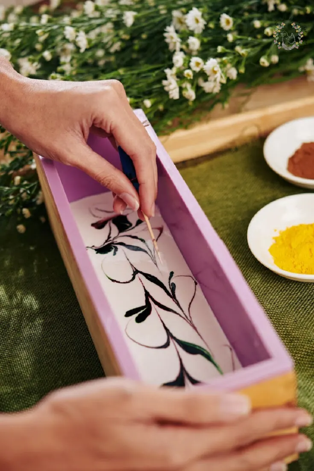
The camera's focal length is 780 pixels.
### open gripper how much for the pointed wooden stick at column 153, row 237?
0.1 in.

### How far away does the pointed wooden stick at column 153, row 237 sit from the point where this was shot?
A. 15.6 in B. 45.6 in C. 31.9 in D. 22.4 in
D. 22.4 in

